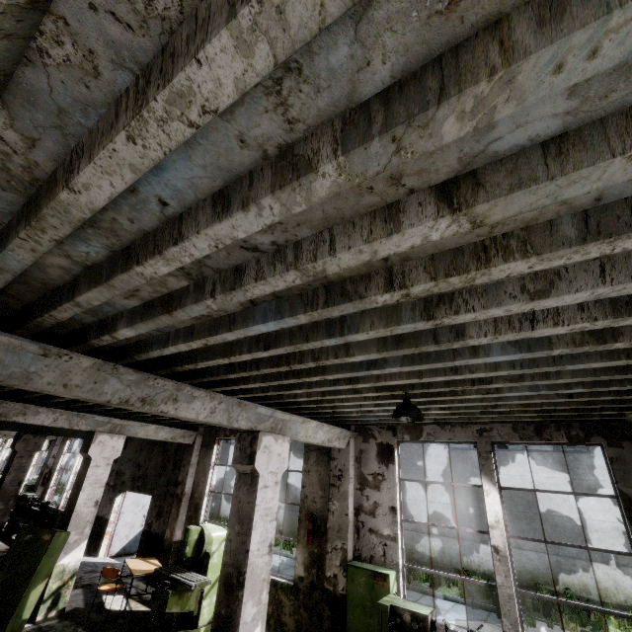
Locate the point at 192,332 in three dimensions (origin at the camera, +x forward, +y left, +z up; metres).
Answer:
(3.26, 1.28, -0.17)

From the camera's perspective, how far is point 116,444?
28.9 feet

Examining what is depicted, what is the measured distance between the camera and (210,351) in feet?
12.6

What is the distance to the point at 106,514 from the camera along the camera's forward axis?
12.4 metres

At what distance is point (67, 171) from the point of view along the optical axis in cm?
149

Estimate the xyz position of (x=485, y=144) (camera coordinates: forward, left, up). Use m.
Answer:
(1.32, -0.71, 0.72)

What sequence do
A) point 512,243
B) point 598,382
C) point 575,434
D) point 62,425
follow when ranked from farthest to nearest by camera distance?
1. point 62,425
2. point 575,434
3. point 598,382
4. point 512,243

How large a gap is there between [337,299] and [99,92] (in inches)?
65.7

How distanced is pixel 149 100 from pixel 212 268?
4.18 ft

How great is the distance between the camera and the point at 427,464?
15.8 meters

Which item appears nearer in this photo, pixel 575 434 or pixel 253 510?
pixel 253 510

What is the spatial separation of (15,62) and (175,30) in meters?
0.63

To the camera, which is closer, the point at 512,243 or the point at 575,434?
the point at 512,243

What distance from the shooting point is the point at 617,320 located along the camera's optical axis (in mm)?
2236

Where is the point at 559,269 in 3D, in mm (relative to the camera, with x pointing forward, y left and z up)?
(2020, -1556, 300)

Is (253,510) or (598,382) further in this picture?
(253,510)

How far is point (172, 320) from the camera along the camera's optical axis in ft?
9.16

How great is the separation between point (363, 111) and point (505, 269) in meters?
1.19

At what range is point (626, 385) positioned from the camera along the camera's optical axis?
3582mm

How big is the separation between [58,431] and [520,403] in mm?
15821

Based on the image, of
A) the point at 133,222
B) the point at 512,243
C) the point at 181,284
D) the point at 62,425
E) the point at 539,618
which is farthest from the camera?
the point at 539,618

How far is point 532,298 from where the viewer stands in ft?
6.84

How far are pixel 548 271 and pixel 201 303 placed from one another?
2438 millimetres
